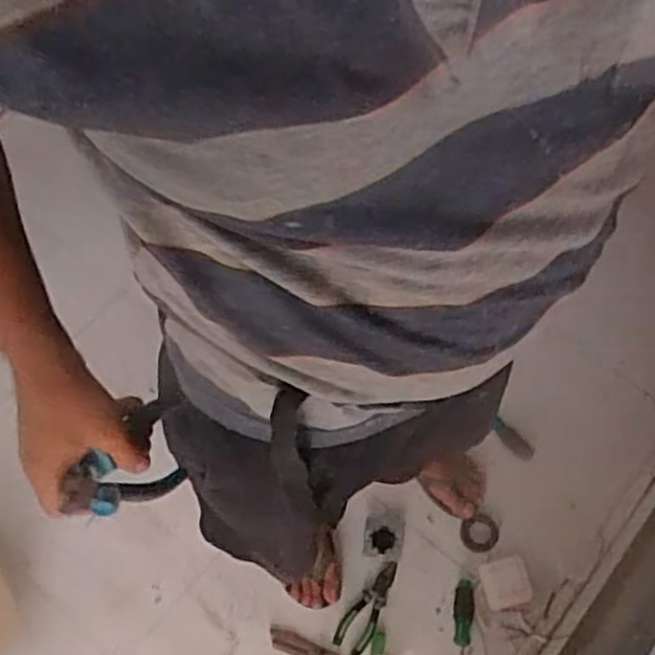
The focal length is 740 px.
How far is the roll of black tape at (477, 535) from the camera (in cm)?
129.4
